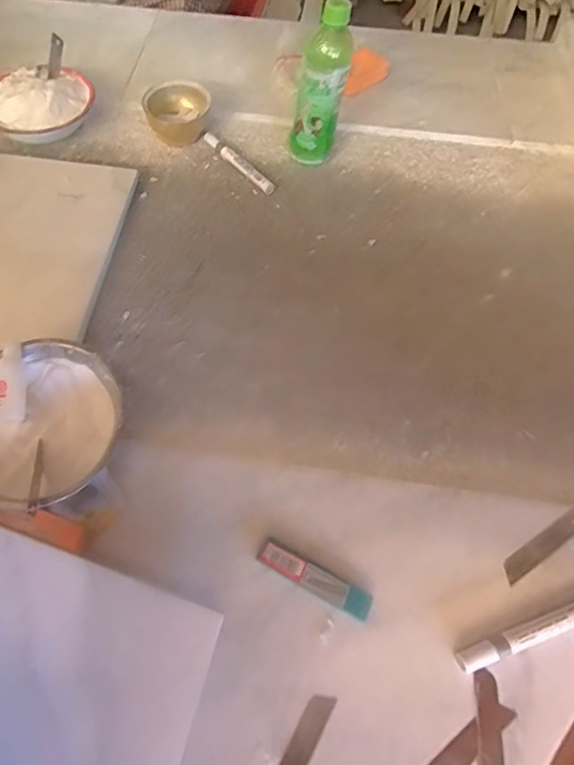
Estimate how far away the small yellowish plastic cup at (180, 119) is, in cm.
75.6
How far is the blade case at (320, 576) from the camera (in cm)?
43.3
